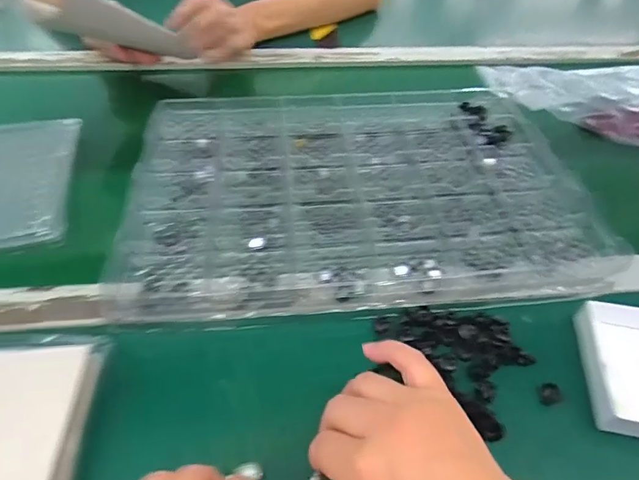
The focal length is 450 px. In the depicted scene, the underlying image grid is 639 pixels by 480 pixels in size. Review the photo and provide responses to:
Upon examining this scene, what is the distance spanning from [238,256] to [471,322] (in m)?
0.209

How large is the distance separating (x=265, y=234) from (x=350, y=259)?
8.4cm

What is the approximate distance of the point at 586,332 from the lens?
34.9cm

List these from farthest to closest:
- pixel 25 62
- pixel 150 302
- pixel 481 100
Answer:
pixel 25 62
pixel 481 100
pixel 150 302

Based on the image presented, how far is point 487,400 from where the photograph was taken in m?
0.331

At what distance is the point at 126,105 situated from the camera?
72.6 centimetres

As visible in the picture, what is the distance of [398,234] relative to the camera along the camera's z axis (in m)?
0.420

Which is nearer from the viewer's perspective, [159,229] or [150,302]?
[150,302]

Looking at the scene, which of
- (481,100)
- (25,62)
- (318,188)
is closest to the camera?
(318,188)

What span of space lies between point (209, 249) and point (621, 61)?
2.253 feet

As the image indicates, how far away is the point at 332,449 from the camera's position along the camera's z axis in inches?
8.82

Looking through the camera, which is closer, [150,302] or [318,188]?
[150,302]

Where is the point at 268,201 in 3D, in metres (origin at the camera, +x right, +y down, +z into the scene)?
(-0.051, -0.039, 0.455)

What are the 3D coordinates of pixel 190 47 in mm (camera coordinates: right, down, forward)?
(-174, -261, 621)

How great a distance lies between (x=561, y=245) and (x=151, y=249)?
0.377 meters

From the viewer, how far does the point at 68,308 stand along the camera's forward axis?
383mm

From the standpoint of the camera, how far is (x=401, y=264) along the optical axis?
40.1cm

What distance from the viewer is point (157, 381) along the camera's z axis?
0.368 m

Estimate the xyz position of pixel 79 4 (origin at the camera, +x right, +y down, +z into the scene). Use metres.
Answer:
(-0.258, -0.253, 0.498)

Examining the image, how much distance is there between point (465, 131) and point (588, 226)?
18.9 cm

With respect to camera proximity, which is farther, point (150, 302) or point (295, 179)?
point (295, 179)

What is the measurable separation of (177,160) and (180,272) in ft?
0.546

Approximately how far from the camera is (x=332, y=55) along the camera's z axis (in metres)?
0.716
